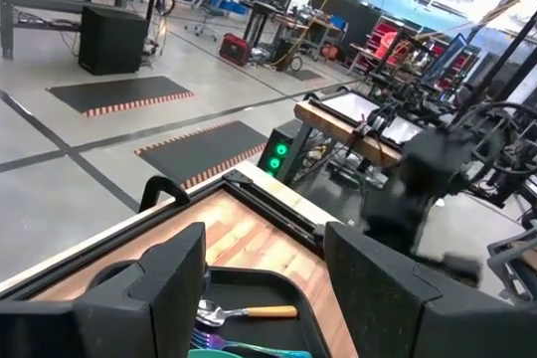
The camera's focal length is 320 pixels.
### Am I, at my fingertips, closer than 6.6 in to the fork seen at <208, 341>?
no

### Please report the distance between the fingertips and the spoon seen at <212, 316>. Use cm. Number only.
42.5

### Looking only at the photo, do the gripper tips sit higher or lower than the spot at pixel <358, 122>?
lower

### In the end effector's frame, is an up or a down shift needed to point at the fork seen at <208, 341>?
down

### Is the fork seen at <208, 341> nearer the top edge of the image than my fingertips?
no

